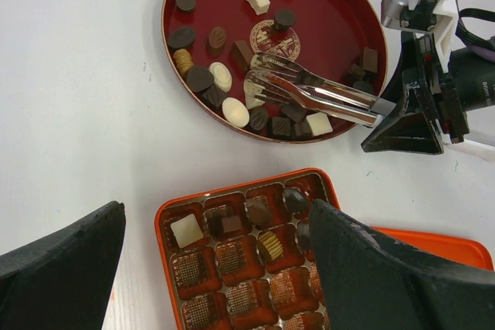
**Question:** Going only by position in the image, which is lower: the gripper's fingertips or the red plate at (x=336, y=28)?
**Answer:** the gripper's fingertips

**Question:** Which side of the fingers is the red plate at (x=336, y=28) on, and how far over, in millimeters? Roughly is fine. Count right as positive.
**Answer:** 171

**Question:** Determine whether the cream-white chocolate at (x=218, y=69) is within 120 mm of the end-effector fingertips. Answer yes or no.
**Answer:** no

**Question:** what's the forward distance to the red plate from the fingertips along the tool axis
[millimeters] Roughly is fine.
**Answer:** 366

